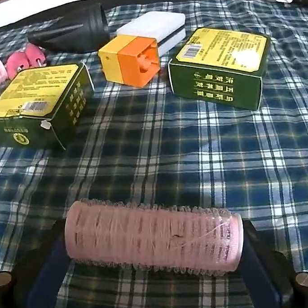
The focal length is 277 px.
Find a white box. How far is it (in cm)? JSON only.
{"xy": [151, 26], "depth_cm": 24.7}
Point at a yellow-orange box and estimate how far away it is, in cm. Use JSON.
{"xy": [133, 62], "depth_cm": 21.1}
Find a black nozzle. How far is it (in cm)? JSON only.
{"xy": [80, 28], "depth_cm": 25.2}
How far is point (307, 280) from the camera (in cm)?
7.0
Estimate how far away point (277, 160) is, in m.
0.159
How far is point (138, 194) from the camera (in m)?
0.156
